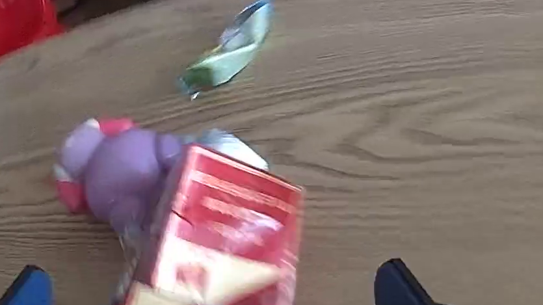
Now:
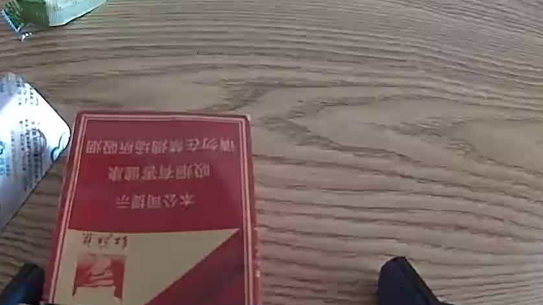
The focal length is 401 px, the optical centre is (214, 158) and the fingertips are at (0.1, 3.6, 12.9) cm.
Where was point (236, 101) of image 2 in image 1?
[370, 124]
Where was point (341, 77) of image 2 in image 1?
[443, 87]
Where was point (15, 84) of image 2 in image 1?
[220, 135]
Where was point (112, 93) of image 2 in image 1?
[284, 130]
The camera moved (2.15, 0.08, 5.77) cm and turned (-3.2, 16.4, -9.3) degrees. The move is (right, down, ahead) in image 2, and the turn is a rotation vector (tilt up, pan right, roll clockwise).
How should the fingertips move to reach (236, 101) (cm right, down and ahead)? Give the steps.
Match in image 1: (370, 124)
Lens distortion: too large to triangulate
Depth by eye ~ 15.9 cm
Right of the camera = (x - centre x) * depth / focal length = (236 - 214) * 15.9 / 401 = 0.9 cm
Down from the camera = (y - centre y) * depth / focal length = (101 - 158) * 15.9 / 401 = -2.3 cm
From the fingertips = (right, down, depth) - fingertips = (0.9, -2.3, 15.9) - (0.1, 3.6, 12.9) = (0.8, -5.9, 3.0) cm
Between the fingers? no
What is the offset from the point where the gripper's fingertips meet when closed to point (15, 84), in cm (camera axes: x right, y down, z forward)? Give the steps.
Match in image 1: (220, 135)
Lens distortion: too large to triangulate
Depth by eye ~ 12.9 cm
Right of the camera ~ -7.1 cm
Down from the camera ~ -2.6 cm
From the fingertips = (right, down, depth) - fingertips = (-7.1, -2.6, 12.9) - (0.1, 3.6, 12.9) = (-7.2, -6.2, 0.0) cm
Between the fingers? no
